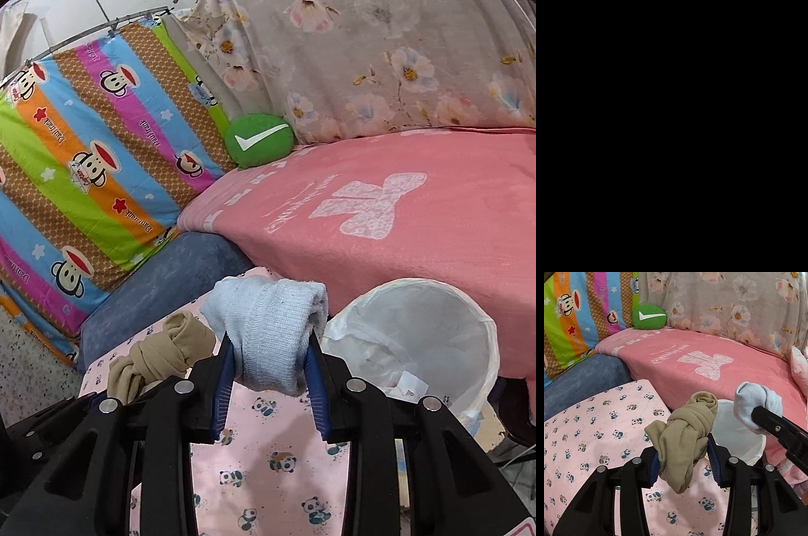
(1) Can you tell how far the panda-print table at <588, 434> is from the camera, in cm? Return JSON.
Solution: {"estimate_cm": 32.6}
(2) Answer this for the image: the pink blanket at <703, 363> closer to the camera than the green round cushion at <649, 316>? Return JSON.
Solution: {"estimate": true}
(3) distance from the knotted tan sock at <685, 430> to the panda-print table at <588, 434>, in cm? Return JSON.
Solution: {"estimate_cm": 38.7}
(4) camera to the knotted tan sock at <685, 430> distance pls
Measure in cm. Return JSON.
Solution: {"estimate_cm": 9.2}
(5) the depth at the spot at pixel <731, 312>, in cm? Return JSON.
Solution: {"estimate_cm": 67.4}
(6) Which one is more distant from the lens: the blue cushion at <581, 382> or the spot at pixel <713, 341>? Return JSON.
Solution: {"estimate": "spot at pixel <713, 341>"}
